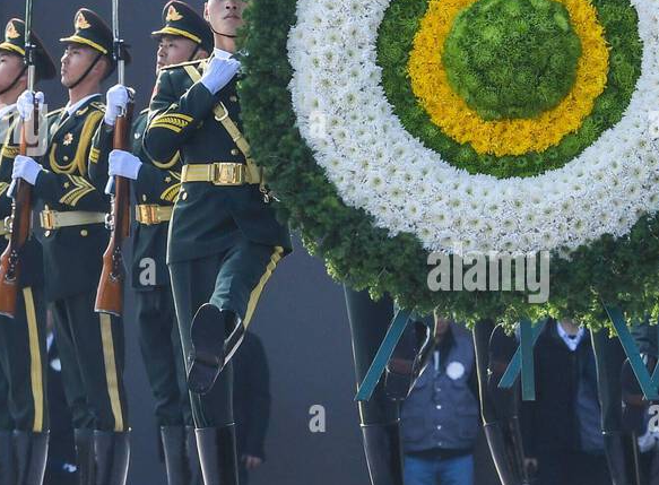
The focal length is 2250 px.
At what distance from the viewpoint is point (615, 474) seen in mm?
11637

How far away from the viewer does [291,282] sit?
51.4 ft

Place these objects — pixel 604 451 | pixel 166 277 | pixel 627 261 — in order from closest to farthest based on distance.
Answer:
pixel 627 261 → pixel 166 277 → pixel 604 451

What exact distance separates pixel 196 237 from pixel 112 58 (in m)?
2.73

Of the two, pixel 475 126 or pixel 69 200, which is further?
pixel 69 200

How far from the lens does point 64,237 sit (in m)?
10.1

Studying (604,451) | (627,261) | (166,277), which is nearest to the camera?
(627,261)

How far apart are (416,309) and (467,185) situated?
18.5 inches

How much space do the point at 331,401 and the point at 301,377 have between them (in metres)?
0.27

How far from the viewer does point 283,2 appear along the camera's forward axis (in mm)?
8041

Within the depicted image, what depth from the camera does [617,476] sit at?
38.1ft

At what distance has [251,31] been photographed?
7.99 m

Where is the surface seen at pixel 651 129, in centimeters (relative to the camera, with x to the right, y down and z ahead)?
(113, -40, 787)

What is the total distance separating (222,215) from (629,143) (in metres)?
1.45

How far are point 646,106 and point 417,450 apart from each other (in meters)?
5.30

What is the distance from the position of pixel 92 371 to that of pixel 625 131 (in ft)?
10.2

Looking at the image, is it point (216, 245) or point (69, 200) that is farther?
point (69, 200)

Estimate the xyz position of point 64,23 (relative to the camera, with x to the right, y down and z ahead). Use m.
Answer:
(-1.88, -1.56, 16.30)

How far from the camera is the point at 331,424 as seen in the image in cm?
1548

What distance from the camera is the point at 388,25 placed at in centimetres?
814

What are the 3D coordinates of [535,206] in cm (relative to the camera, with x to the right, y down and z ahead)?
(72, -13, 785)

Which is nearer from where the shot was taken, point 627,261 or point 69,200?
point 627,261

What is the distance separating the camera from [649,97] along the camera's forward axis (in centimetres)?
791
